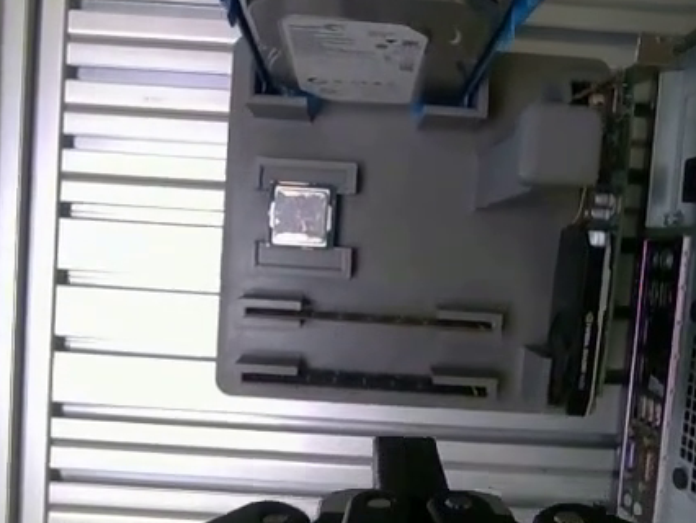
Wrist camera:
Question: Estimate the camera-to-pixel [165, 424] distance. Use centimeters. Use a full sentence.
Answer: The distance between the lens and pixel [165, 424] is 37.8 centimetres.

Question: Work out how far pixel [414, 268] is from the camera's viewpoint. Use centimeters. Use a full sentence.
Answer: From where the picture was taken, pixel [414, 268] is about 36.7 centimetres away.

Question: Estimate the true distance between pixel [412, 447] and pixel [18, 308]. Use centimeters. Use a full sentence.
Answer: The distance separating pixel [412, 447] and pixel [18, 308] is roughly 30.4 centimetres.

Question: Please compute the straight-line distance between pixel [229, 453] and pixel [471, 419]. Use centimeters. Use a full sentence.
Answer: As the crow flies, pixel [229, 453] to pixel [471, 419] is 14.4 centimetres.

